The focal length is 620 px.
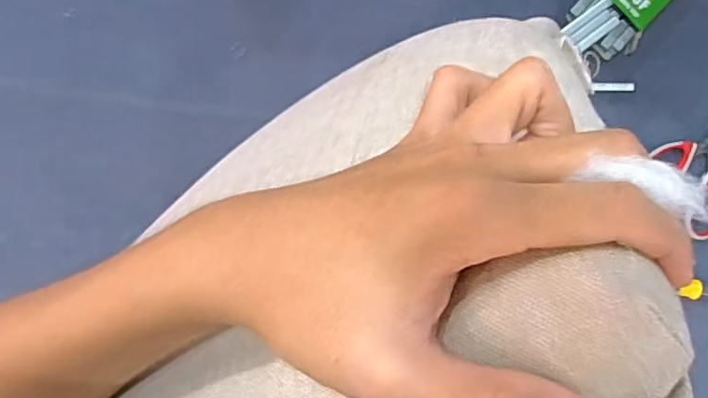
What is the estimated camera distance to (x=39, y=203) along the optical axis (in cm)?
70.7

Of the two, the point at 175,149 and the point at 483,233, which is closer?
the point at 483,233

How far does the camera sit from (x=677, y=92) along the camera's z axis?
68.1 cm

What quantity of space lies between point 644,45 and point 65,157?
2.132 ft

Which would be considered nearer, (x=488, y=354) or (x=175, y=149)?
(x=488, y=354)

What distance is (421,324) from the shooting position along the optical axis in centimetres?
18.7

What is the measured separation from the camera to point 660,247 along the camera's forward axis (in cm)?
18.6

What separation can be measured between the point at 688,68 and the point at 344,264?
0.651 metres

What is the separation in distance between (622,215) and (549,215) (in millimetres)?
23

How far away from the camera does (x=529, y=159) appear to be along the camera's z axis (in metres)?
0.198

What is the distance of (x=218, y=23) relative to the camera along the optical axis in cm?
69.7

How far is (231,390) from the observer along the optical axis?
245mm

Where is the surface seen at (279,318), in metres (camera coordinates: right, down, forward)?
(-0.022, 0.037, 0.200)

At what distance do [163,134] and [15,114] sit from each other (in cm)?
14.5

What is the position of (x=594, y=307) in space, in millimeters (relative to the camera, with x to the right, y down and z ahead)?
(71, 32, 173)

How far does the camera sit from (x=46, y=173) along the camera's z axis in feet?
2.326

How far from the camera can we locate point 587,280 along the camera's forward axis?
0.577ft

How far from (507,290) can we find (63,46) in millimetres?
646

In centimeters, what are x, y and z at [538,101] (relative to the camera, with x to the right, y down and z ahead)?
(6.7, -3.5, 21.4)

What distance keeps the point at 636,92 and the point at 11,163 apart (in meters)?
0.687
